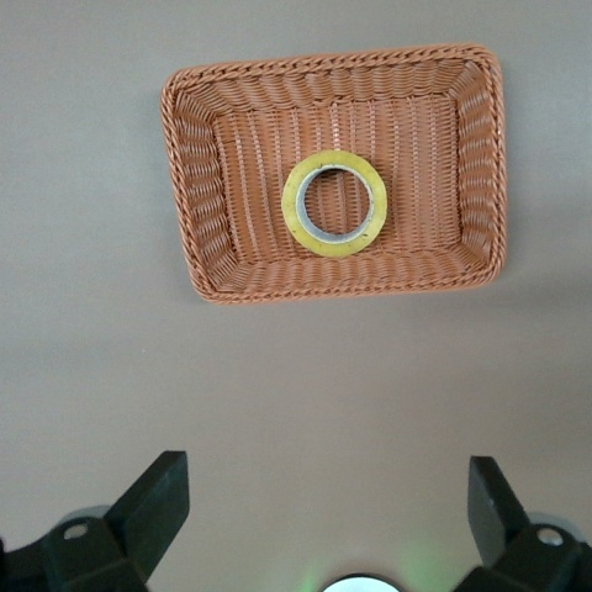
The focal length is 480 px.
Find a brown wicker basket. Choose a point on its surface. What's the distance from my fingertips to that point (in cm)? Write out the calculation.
Where the fingertips would meet: pixel (329, 482), depth ~ 16.4 cm
Brown wicker basket: pixel (413, 110), depth ~ 53.0 cm
Ahead = object depth - fingertip depth = 53.0 - 16.4 = 36.6 cm
Right of the fingertips ~ 7.1 cm
Down from the fingertips ~ -27.5 cm
Straight-line distance = sqrt(ahead**2 + right**2 + down**2) = sqrt(36.6**2 + 7.1**2 + (-27.5)**2) = 46.3 cm
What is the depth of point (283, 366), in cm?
61.7
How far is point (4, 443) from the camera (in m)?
0.65
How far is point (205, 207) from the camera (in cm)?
53.3
